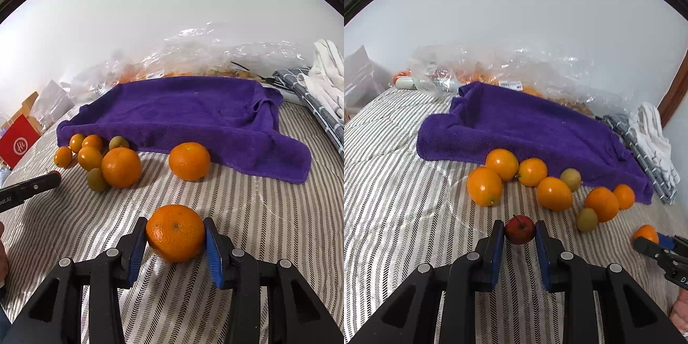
I'd like to know how much farther point column 411, row 105 is than point column 434, row 125 from where the camera is. Answer: 9.5 cm behind.
Next: point column 491, row 119 or the small red apple at column 519, row 229, which is closer to the camera? Answer: The small red apple at column 519, row 229, by the look of it.
how far away is point column 551, row 111 from the small red apple at column 519, row 229 Answer: Best guess: 30.1 cm.
What's the spatial distance between point column 491, row 119 and point column 578, row 234? Answer: 21.3 cm or so.
